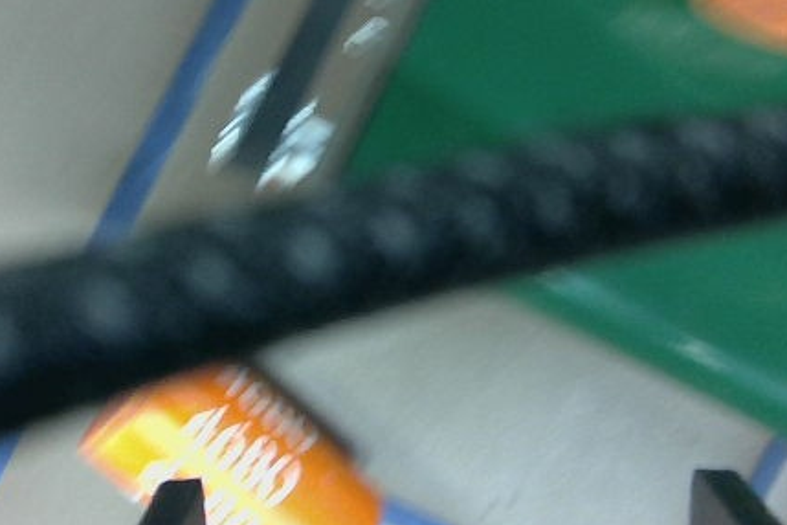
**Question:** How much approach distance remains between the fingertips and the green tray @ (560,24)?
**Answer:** 61 millimeters

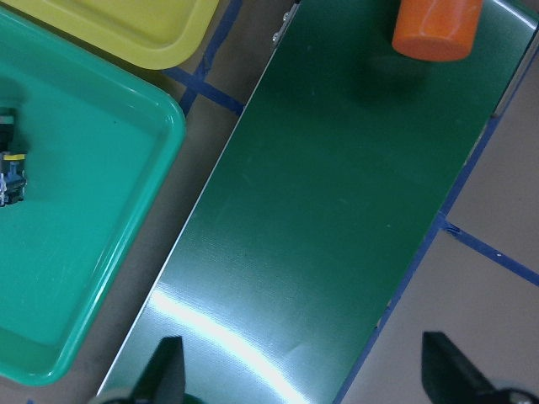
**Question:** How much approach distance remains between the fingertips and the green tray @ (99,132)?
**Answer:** 160 millimeters

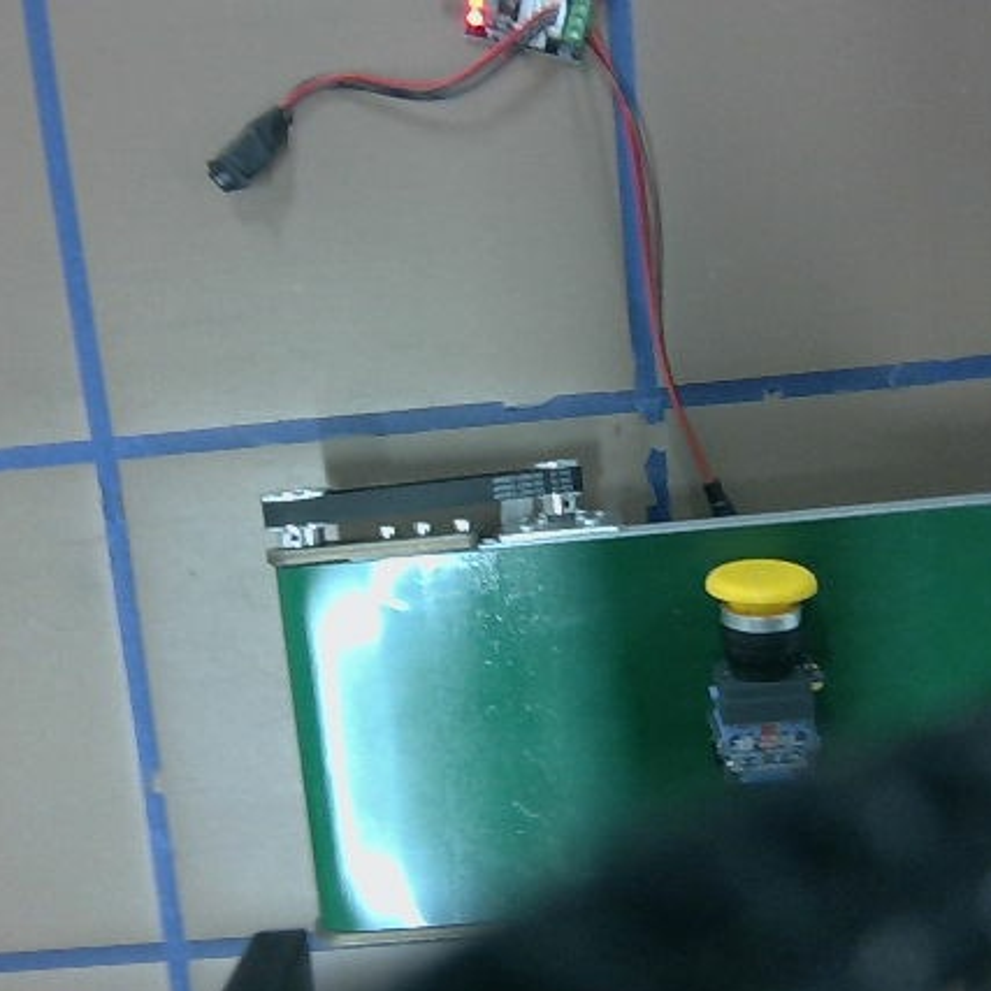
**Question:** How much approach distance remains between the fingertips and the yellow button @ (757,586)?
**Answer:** 230 millimeters

